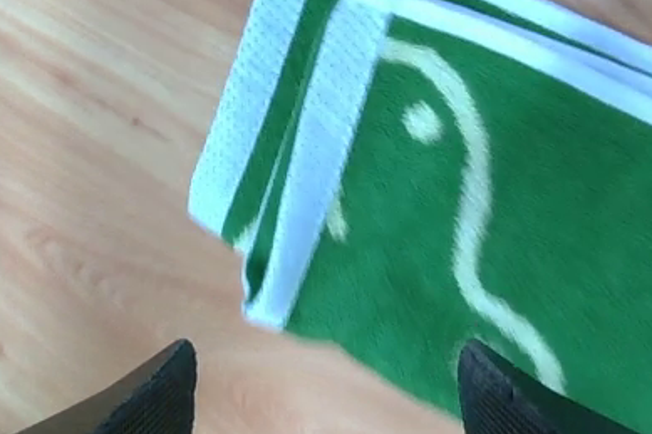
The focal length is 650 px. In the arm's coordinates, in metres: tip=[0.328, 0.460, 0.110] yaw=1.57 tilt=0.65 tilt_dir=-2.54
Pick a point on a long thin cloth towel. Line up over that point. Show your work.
Long thin cloth towel: at (446, 163)
Going straight down, the gripper lands at: (424, 258)
Error right in the picture ≈ 0.006 m
Error up in the picture ≈ 0.032 m
Picture right, in the arm's axes = (cos(yaw), sin(yaw)) = (cos(1.57), sin(1.57)) = (0.001, 1.000)
Picture up, in the arm's axes = (-sin(yaw), cos(yaw)) = (-1.000, 0.001)
Move = error right × picture right + error up × picture up = 0.006 × (0.001, 1.000) + 0.032 × (-1.000, 0.001) = (-0.032, 0.006) m
Target = tip + move = (0.328, 0.460) + (-0.032, 0.006) = (0.296, 0.466) m
Distance to move = √((-0.032)² + 0.006²) = 0.033 m
Lined up to begin with (within 0.02 m)? 0.033 ≥ 0.02, so no
